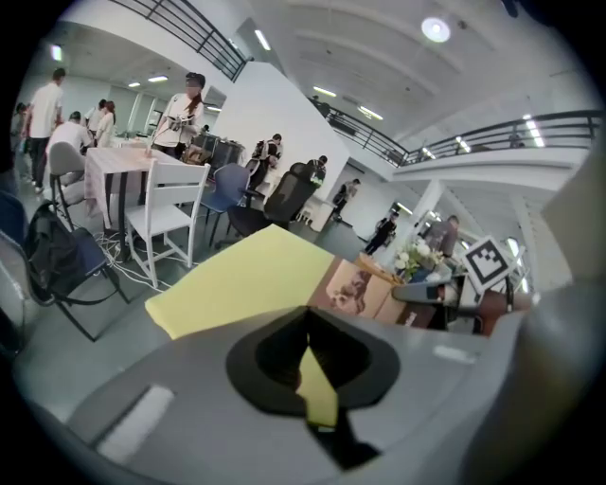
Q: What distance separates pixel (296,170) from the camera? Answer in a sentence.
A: Looking through the camera, pixel (296,170) is about 143.9cm away.
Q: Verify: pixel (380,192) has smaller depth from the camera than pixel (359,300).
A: No.
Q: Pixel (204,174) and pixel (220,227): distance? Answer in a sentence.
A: From pixel (204,174) to pixel (220,227) it is 113.0cm.
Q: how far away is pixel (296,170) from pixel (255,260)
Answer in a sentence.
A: A straight line from pixel (255,260) to pixel (296,170) would be 126.8cm long.
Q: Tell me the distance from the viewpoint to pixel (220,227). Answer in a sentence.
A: The distance between the lens and pixel (220,227) is 169.9cm.
